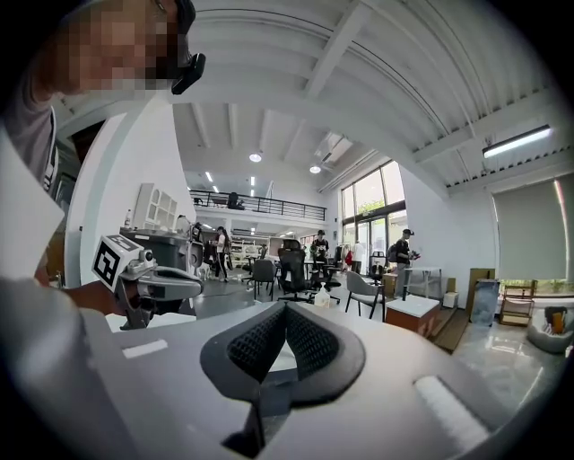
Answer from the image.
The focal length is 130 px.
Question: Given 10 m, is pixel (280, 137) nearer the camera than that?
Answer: yes

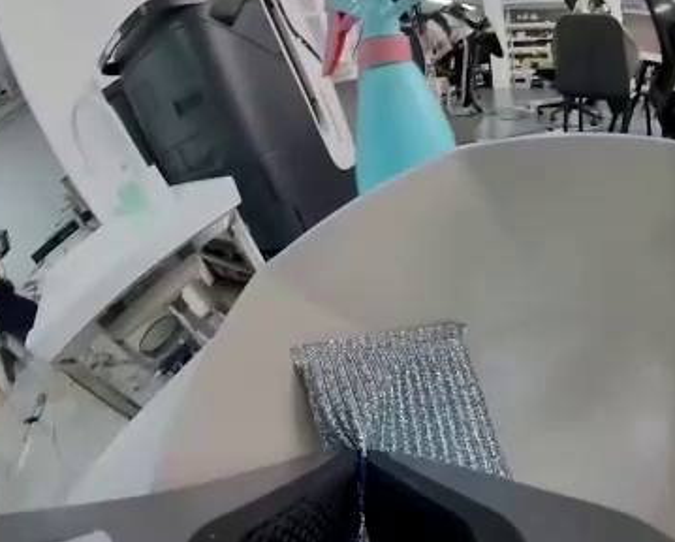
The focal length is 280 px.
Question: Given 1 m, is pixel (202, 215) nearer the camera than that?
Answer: yes

